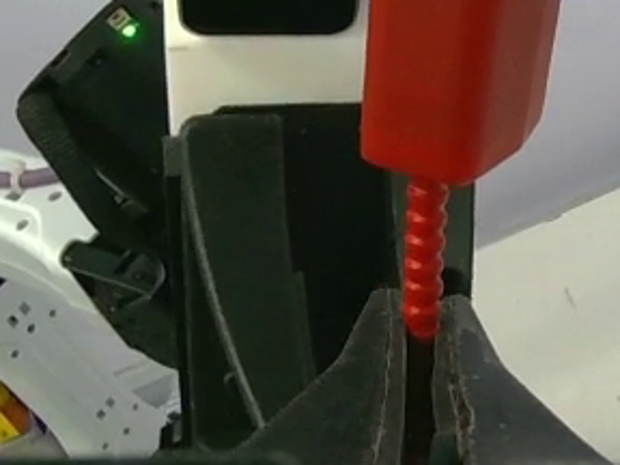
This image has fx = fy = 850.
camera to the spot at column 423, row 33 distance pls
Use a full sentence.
The spot at column 423, row 33 appears at a camera distance of 10.0 cm.
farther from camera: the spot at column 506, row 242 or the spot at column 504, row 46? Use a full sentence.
Between the spot at column 506, row 242 and the spot at column 504, row 46, the greater distance from the camera belongs to the spot at column 506, row 242.
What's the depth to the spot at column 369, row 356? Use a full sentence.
The picture puts the spot at column 369, row 356 at a depth of 10.9 cm.
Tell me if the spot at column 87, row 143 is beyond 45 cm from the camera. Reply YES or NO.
NO
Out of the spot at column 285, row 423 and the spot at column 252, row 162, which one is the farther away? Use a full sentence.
Seen from the camera, of the spot at column 285, row 423 and the spot at column 252, row 162 the further one is the spot at column 252, row 162.
